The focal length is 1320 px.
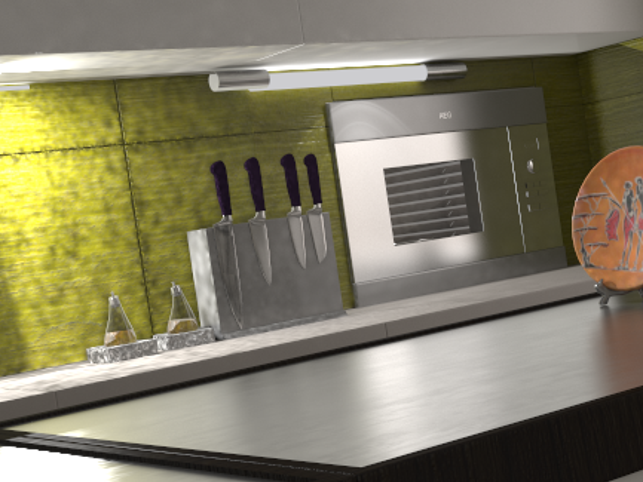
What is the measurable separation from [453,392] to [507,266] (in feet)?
7.18

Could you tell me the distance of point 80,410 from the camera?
1.36 metres

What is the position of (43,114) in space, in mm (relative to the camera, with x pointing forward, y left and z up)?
(2611, 532, 243)

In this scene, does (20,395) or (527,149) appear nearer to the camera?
(20,395)

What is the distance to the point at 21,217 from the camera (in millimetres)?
2573

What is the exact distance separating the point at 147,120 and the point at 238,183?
0.78 feet

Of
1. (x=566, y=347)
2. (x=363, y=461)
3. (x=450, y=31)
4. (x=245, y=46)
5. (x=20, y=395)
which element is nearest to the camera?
(x=363, y=461)

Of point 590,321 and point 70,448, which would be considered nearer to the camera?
point 70,448

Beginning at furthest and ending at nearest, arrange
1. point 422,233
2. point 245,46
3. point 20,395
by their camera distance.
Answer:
1. point 422,233
2. point 245,46
3. point 20,395

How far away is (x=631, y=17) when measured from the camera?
3072mm

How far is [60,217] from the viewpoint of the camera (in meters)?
2.61

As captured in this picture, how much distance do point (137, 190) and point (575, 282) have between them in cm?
92

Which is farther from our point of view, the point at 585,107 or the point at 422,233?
the point at 585,107

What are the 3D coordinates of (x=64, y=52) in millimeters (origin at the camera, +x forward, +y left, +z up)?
(2284, 431, 318)

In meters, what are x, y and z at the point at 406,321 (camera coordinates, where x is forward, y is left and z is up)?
(2.48, -0.16, -0.15)

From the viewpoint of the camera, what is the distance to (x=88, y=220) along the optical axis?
8.68 feet

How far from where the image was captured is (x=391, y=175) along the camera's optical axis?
305cm

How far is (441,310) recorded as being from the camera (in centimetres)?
253

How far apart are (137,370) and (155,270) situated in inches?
19.7

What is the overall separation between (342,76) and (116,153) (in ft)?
1.85

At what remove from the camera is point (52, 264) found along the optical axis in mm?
2599

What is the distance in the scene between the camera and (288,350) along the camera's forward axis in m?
2.33

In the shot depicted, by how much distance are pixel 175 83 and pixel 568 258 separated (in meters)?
1.16
